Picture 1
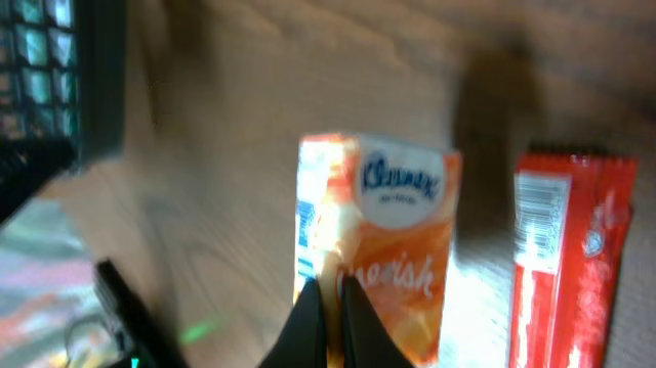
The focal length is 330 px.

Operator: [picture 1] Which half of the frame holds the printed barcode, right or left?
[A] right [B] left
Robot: [A]
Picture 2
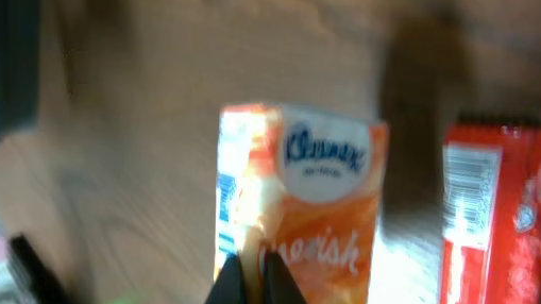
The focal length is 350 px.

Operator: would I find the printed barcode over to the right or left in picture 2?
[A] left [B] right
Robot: [B]
